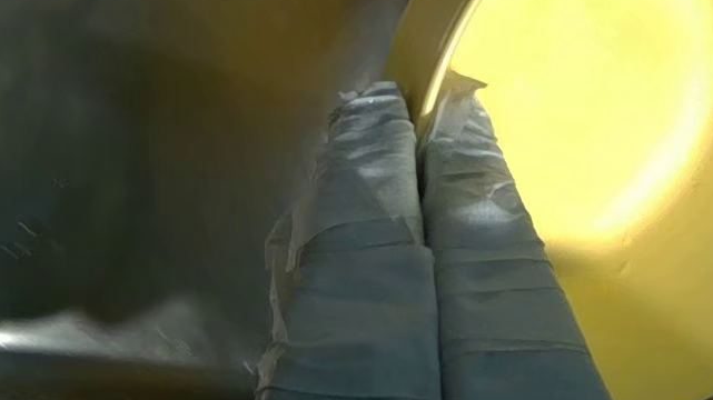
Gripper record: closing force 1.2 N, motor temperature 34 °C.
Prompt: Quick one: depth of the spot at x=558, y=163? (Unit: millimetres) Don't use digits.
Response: One hundred ninety-seven millimetres

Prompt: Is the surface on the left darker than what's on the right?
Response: Yes, it's darker.

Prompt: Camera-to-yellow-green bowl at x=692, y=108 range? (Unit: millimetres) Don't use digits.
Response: Two hundred one millimetres

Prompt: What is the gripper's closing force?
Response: The gripper's closing force is 1.2 N.

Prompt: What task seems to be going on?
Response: The gripper seems to be grasping a yellow bowl by its rim.

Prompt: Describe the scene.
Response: Two gripper fingers wrapped in greyish tape reach up from the bottom of the view, at the rim of a smooth yellow container that looks like a bowl. To the left is a dark, shiny surface with some scratches and reflections. Bright light falls on the inside of the container.

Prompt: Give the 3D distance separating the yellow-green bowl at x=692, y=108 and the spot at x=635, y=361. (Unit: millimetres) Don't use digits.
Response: Seventy-two millimetres

